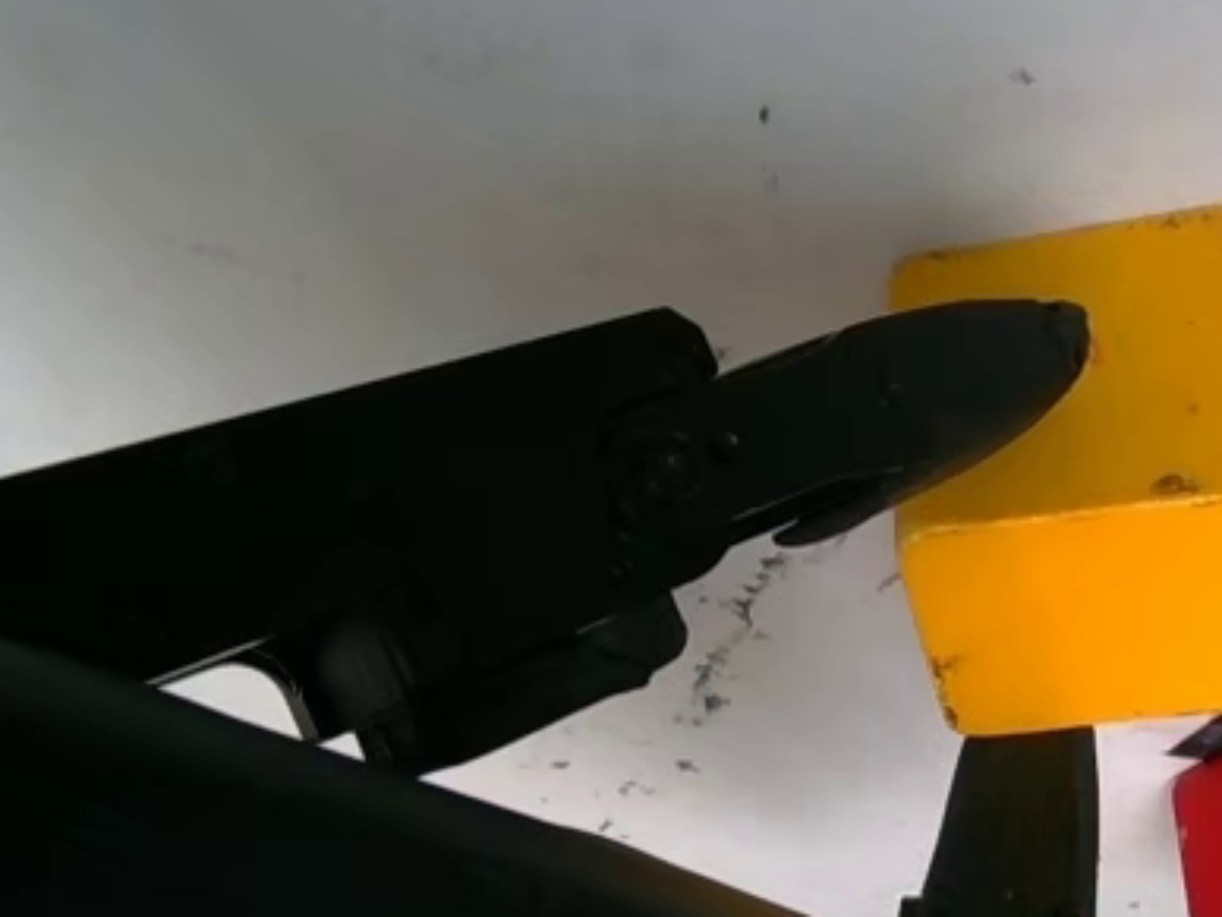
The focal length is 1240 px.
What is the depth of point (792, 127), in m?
0.156
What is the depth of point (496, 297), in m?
0.179
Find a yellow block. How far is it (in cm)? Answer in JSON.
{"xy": [1116, 568], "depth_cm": 13.7}
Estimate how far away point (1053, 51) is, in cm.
14.6
